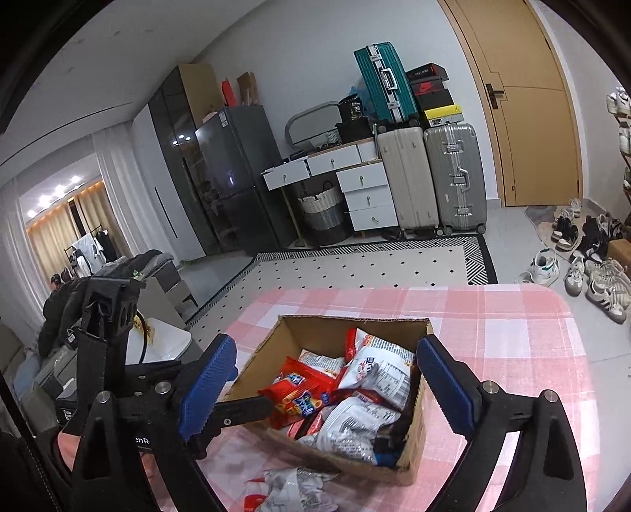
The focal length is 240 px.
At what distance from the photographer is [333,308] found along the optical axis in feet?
1.593

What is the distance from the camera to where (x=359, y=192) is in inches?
66.62

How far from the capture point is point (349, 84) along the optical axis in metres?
1.593

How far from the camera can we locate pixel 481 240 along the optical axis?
4.386 feet

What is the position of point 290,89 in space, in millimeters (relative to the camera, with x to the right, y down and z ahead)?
(-336, -1725, 1780)

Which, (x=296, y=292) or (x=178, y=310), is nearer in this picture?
(x=296, y=292)

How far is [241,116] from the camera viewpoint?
175.5 cm

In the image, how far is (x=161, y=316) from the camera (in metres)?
1.167

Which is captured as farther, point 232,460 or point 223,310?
point 223,310

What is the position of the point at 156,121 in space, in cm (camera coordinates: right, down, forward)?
(-212.2, -189.4, 202.5)

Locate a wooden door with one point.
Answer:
(525, 99)

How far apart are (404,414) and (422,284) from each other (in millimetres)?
1064

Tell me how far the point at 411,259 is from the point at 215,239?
2272 mm

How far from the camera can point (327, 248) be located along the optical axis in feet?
6.455

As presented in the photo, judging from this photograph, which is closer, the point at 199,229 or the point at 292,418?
the point at 292,418

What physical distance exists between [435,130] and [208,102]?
2262 mm

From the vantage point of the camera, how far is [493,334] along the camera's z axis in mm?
286

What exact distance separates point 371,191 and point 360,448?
5.521ft
